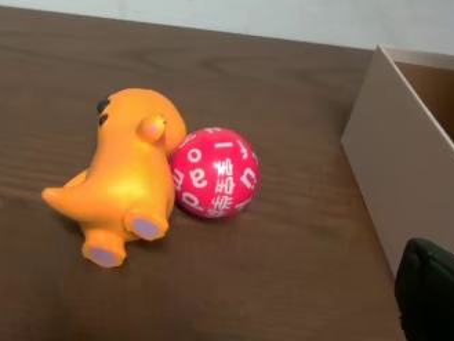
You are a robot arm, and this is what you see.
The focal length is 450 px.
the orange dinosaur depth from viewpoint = 253 millimetres.
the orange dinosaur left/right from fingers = Left by 34 millimetres.
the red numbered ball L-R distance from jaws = Right by 25 millimetres.
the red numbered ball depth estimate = 291 millimetres.
